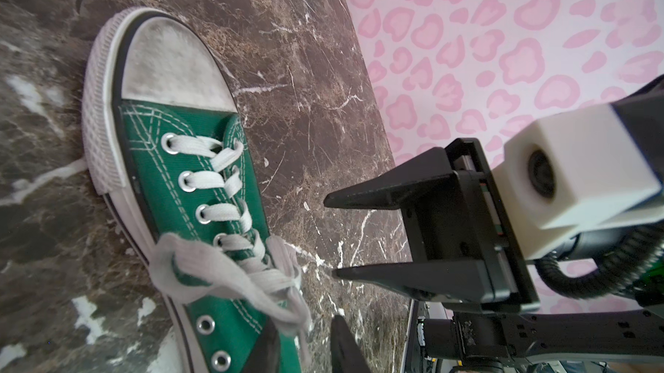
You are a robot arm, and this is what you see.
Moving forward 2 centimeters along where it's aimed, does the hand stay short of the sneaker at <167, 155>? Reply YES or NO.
YES
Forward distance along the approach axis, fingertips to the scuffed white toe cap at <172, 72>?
7.5 centimeters
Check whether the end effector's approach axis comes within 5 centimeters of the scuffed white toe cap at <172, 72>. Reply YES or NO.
NO
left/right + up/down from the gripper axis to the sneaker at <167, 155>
Left: 6.2 centimeters; up: 4.8 centimeters
